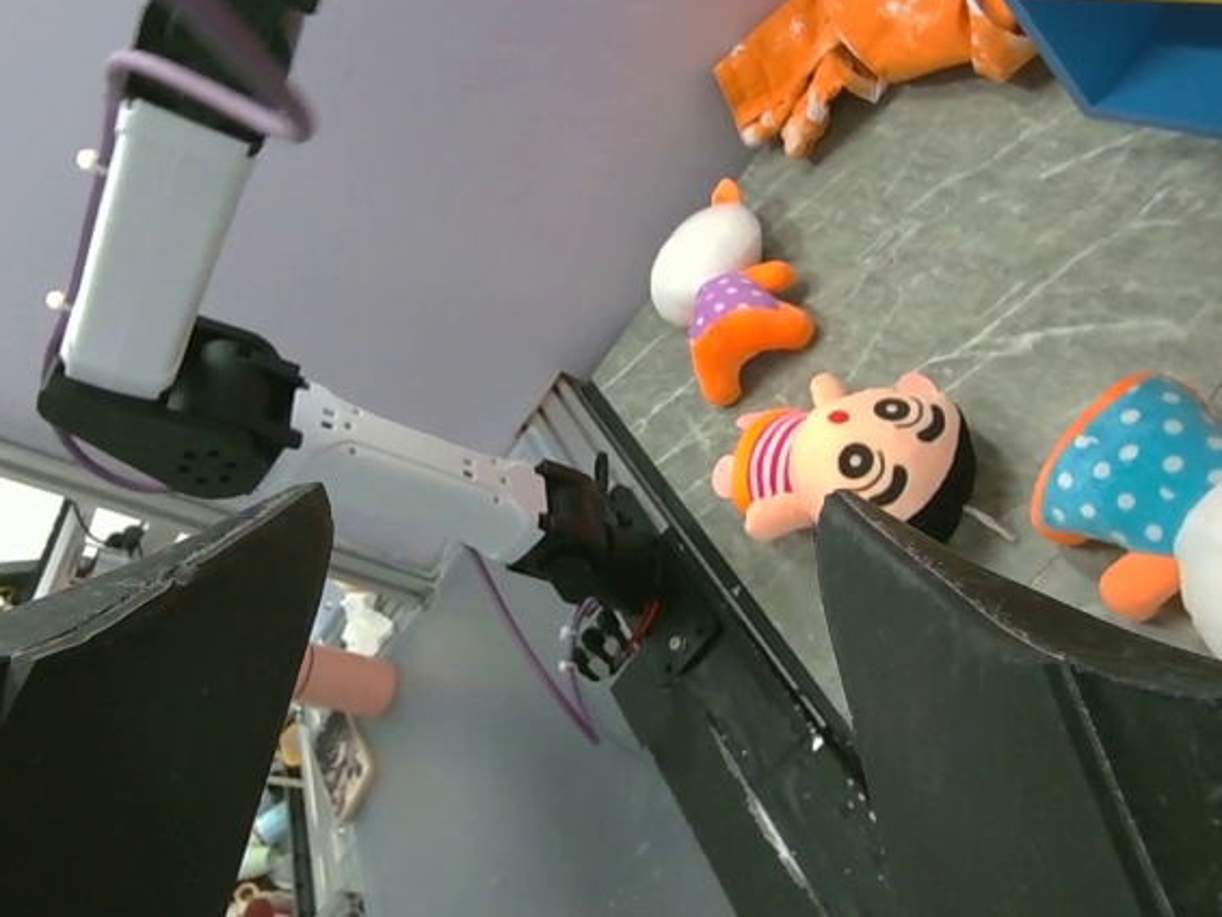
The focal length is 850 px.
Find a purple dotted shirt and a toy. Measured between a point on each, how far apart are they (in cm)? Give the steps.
Purple dotted shirt: at (734, 290), depth ≈ 69.9 cm
Toy: at (887, 446), depth ≈ 50.4 cm
Difference in the image plane ≈ 13.2 cm
Depth difference = 69.9 - 50.4 = 19.5 cm
Total distance = sqrt(difference in the image plane^2 + depth difference^2) = sqrt(13.2^2 + 19.5^2) = 23.5 cm
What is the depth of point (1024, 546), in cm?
50.4
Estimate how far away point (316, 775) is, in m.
0.99
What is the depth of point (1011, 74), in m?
0.62
